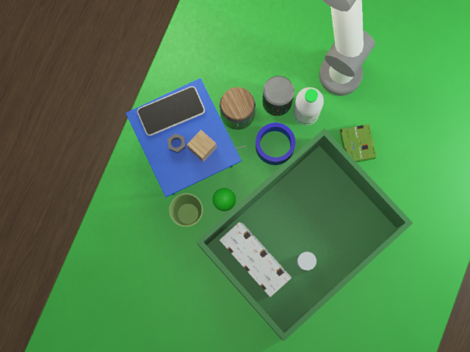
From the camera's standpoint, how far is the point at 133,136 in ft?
6.78

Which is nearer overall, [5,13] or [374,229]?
[374,229]

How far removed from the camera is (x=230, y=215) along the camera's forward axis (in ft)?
6.26

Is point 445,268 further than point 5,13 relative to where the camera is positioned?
No

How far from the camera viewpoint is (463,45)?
209.8 centimetres

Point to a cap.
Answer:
(306, 261)

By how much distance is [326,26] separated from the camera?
2110mm

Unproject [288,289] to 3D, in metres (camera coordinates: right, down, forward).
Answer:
(0.128, 0.273, 1.993)

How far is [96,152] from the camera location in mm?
2682

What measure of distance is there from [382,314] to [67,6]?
150.4 cm

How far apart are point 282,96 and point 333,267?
430mm

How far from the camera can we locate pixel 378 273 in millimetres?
2000

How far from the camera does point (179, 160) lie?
193.1 centimetres

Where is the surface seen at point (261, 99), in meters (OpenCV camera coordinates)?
(0.067, -0.192, 2.078)

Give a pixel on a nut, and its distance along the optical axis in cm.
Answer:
(172, 139), 192.8 cm

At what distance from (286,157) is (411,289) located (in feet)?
1.43

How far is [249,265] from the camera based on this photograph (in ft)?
6.26

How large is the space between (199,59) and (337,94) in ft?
1.18
